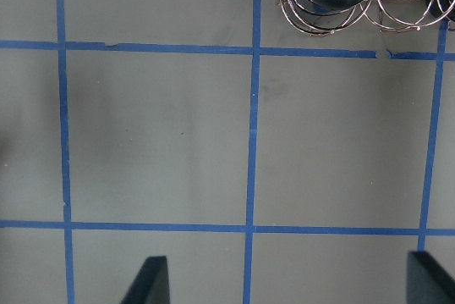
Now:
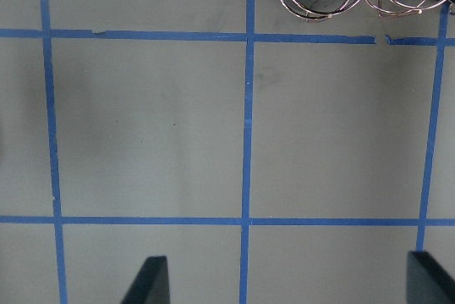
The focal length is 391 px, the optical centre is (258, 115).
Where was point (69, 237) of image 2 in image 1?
[78, 242]
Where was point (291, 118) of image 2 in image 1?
[295, 129]
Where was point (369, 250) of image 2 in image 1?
[370, 259]
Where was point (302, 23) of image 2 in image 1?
[306, 38]
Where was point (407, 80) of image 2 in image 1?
[407, 93]
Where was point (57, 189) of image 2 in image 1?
[68, 195]
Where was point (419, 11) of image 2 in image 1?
[417, 28]
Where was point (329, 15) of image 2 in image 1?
[331, 31]
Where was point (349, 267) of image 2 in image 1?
[351, 275]
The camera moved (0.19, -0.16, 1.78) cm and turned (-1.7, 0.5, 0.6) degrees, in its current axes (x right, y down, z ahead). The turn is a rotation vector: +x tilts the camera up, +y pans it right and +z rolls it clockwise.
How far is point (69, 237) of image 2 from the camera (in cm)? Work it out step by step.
Match in image 1: (78, 242)
Lens distortion: small
With the camera's turn undone = (78, 242) rotated by (1.7, -0.5, -0.6) degrees = (77, 232)
Disparity in x = 77 − 69 = 8 px, too small to triangulate
Estimated depth ≈ 51.7 cm
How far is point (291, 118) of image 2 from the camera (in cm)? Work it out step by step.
Match in image 1: (295, 129)
Lens distortion: small
With the camera's turn undone = (295, 129) rotated by (1.7, -0.5, -0.6) degrees = (292, 117)
Disparity in x = 292 − 291 = 1 px, too small to triangulate
Estimated depth ≈ 49.8 cm
